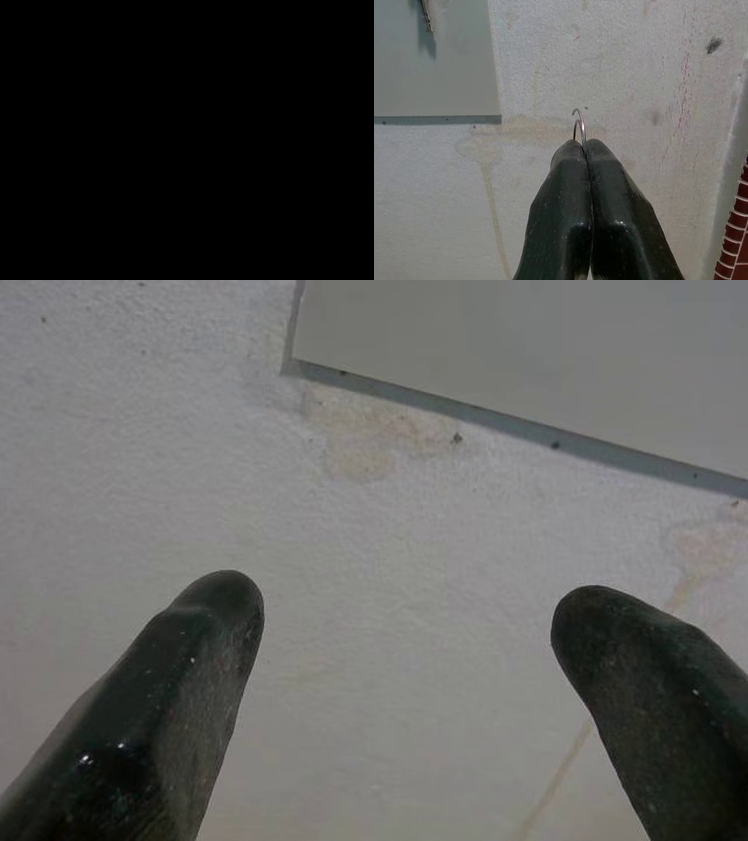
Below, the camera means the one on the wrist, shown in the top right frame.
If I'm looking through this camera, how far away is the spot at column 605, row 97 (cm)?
26 centimetres
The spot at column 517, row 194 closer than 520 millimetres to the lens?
yep
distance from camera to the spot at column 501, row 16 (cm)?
23 centimetres
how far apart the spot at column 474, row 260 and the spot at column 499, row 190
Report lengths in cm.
14 centimetres
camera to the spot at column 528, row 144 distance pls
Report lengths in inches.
11 inches
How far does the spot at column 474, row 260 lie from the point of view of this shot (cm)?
37 centimetres
